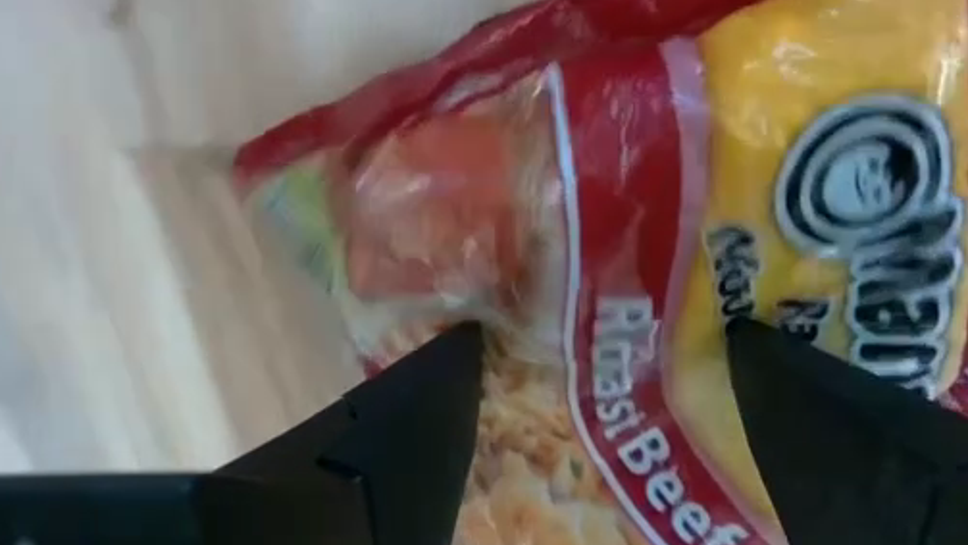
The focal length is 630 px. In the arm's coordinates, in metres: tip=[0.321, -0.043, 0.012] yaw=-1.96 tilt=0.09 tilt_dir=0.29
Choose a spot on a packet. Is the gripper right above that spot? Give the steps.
Packet: pixel (684, 155)
Spot straight below the gripper: (603, 349)
Gap right in the image ≈ 0.011 m
Gap up in the image ≈ 0.035 m
Image right, in the arm's axes = (cos(yaw), sin(yaw)) = (cos(-1.96), sin(-1.96)) = (-0.379, -0.925)
Image up, in the arm's axes = (-sin(yaw), cos(yaw)) = (0.925, -0.379)
Move = gap right × image right + gap up × image up = 0.011 × (-0.379, -0.925) + 0.035 × (0.925, -0.379) = (0.028, -0.023) m
Target = tip + move = (0.321, -0.043) + (0.028, -0.023) = (0.349, -0.066) m
Length of the move = √(0.028² + (-0.023)²) = 0.036 m
Lined up (within 0.02 m)? 0.036 ≥ 0.02, so no
